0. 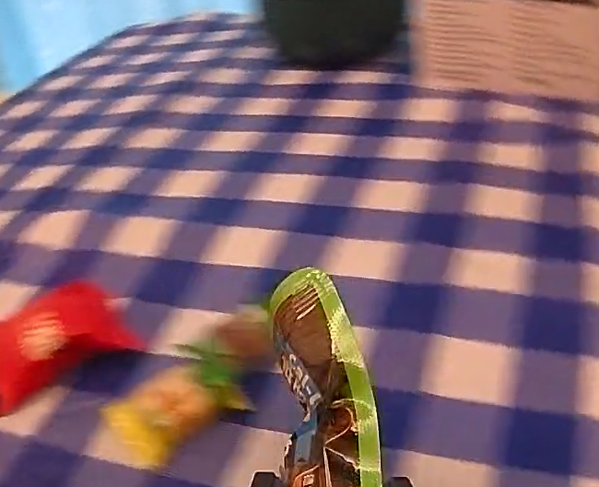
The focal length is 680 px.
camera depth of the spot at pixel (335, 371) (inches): 5.7
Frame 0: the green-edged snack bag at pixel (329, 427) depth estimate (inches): 5.6
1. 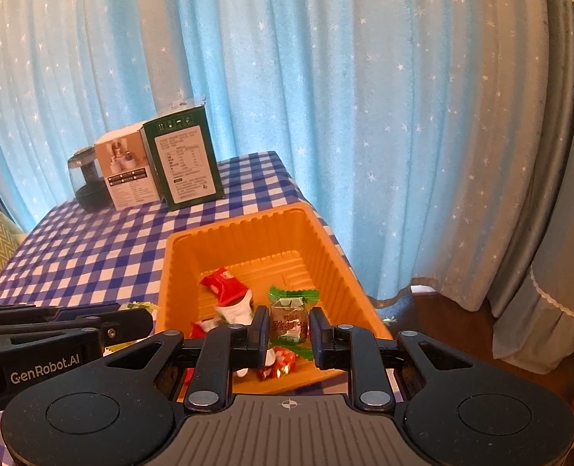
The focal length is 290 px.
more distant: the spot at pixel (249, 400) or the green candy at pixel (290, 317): green candy at pixel (290, 317)
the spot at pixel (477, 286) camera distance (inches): 41.3
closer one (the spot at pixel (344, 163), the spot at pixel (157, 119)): spot at pixel (157, 119)
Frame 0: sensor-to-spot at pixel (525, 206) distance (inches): 12.7
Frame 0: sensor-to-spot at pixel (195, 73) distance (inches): 21.2
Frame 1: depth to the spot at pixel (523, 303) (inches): 32.4
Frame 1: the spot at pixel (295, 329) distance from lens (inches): 5.2
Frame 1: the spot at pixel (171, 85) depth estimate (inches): 27.5
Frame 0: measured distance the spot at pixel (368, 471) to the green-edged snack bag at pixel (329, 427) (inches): 0.6
